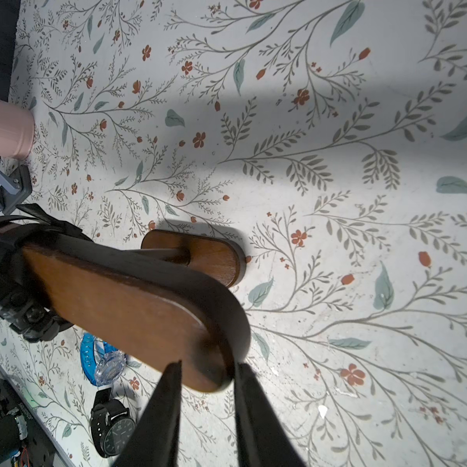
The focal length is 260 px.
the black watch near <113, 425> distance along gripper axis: 11.5 centimeters
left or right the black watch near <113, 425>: left
